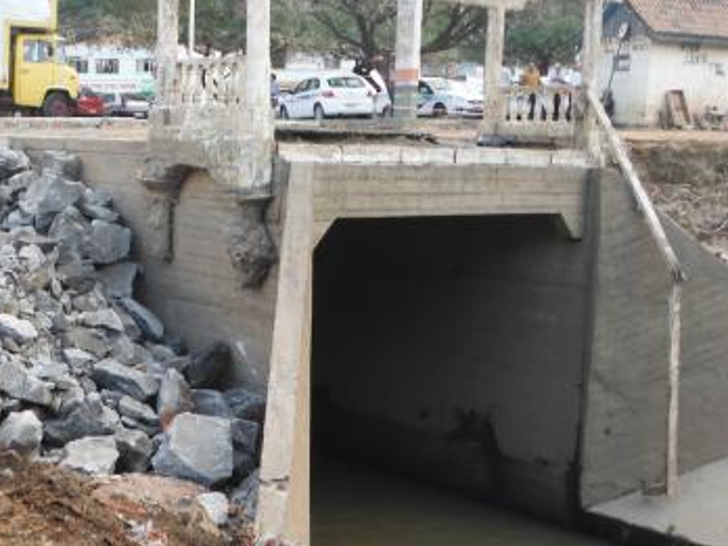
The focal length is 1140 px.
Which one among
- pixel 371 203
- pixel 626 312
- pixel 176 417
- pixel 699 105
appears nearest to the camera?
pixel 176 417

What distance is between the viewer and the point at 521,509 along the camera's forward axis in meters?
14.8

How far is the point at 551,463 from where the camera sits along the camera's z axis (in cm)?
1447

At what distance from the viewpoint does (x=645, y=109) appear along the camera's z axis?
2950 centimetres

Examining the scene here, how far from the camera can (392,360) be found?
53.3 ft

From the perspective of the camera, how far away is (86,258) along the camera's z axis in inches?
491

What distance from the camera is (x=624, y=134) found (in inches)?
875

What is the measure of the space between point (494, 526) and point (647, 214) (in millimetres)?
4257

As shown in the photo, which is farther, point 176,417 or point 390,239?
point 390,239

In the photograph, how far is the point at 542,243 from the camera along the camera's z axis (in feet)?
47.7

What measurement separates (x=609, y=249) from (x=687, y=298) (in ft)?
3.93

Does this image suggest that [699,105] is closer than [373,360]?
No

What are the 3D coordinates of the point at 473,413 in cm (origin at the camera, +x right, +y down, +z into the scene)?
(145, 187, 1533)

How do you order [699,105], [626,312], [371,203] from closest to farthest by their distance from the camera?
[371,203]
[626,312]
[699,105]

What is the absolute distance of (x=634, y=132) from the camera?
2432 cm

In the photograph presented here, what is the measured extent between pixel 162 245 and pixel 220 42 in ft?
83.9

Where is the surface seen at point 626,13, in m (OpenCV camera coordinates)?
(6.48, -6.44, 29.89)

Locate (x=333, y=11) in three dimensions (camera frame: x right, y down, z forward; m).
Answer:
(-0.85, -7.00, 31.30)

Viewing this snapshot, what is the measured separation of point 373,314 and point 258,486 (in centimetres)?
714

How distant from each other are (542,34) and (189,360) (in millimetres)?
27168

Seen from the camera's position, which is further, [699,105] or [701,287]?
[699,105]

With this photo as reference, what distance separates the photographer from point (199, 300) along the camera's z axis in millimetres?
12277

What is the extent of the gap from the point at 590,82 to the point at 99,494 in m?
8.91
